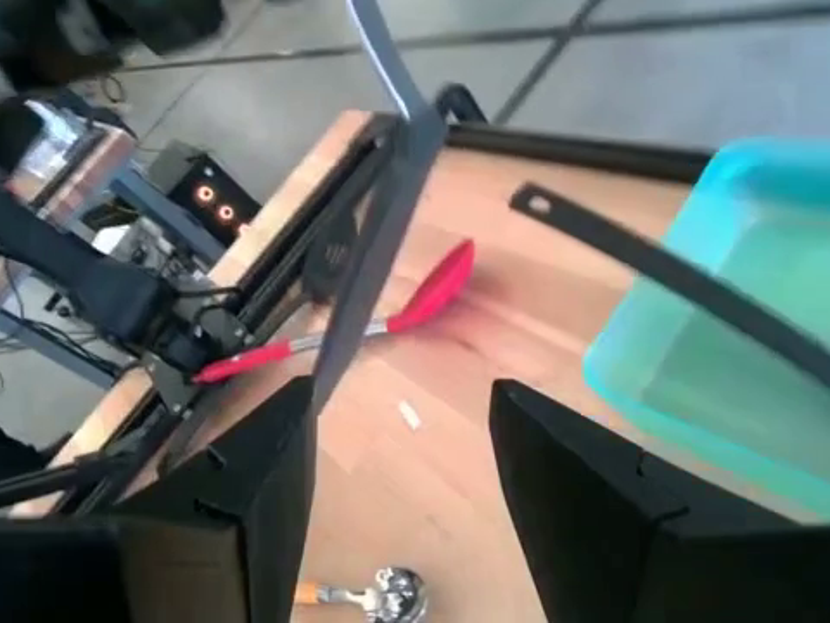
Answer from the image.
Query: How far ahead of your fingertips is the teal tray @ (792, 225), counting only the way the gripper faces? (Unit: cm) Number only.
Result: 25.9
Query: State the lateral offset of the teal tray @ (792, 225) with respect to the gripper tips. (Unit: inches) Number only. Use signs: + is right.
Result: 10.6
